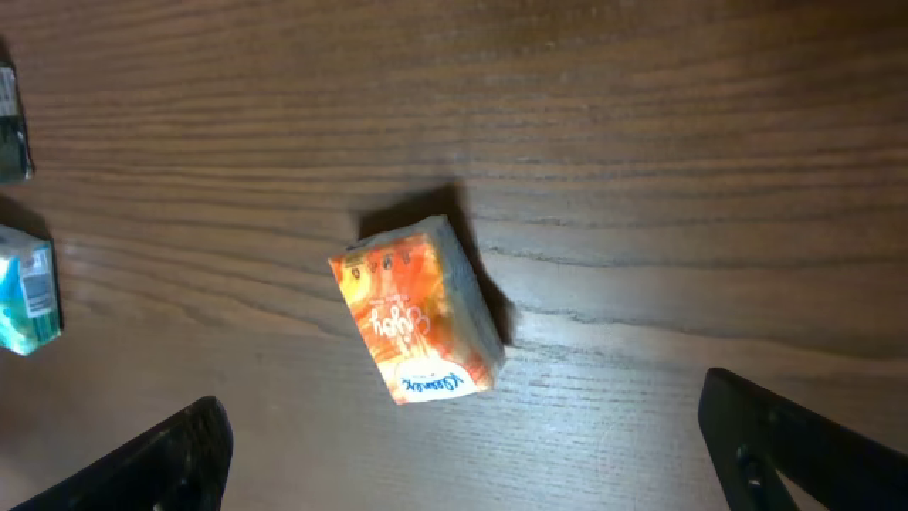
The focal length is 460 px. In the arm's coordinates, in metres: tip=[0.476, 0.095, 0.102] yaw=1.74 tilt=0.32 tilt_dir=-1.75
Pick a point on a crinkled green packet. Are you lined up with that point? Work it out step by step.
Crinkled green packet: pixel (30, 312)
Where the gripper would land: (528, 257)
Error right in the image ≈ -0.305 m
Error up in the image ≈ -0.064 m
Image right, in the arm's axes = (cos(yaw), sin(yaw)) = (cos(1.74), sin(1.74)) = (-0.168, 0.986)
Image up, in the arm's axes = (-sin(yaw), cos(yaw)) = (-0.986, -0.168)
Move = error right × image right + error up × image up = -0.305 × (-0.168, 0.986) + (-0.064) × (-0.986, -0.168) = (0.114, -0.290) m
Goal = tip + move = (0.476, 0.095) + (0.114, -0.290) = (0.590, -0.195) m
Distance to move = √(0.114² + (-0.290)²) = 0.312 m
Lined up (within 0.02 m)? 0.312 ≥ 0.02, so no
